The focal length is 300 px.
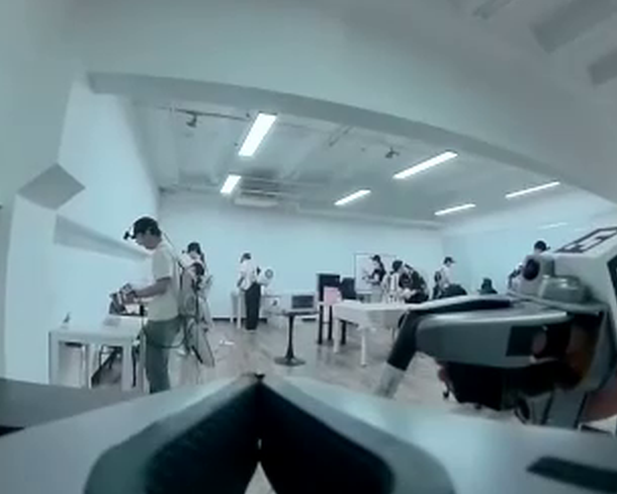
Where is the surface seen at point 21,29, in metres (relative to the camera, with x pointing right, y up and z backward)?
(-1.112, 0.872, -0.710)

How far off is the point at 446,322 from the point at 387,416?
0.423 feet

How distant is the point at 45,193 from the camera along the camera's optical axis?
41.10 inches

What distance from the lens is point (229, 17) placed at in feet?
4.55

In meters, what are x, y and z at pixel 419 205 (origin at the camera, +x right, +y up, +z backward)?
(1.881, 0.677, -5.102)

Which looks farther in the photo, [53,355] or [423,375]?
[423,375]

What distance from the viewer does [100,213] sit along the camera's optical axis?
208.1 cm

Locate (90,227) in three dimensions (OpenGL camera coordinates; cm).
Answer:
(-159.0, 12.3, -188.4)

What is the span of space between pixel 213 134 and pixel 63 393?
359.4cm

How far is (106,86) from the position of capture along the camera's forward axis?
1219 millimetres

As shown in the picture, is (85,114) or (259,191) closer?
(85,114)

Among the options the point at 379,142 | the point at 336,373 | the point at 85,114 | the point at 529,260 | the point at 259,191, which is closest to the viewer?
the point at 529,260

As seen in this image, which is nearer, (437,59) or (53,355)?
(53,355)

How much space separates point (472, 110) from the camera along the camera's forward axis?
2.07 meters

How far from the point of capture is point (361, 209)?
5.22m

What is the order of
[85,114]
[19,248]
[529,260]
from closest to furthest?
[529,260], [19,248], [85,114]

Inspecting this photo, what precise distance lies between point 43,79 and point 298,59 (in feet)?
4.27

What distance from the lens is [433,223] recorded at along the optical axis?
5.29 meters

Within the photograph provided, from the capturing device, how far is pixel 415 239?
536.1 cm

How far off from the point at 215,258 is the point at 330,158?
93.02 inches

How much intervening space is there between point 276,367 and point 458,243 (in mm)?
3739

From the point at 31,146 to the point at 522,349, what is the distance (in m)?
1.51

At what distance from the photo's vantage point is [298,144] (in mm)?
4209
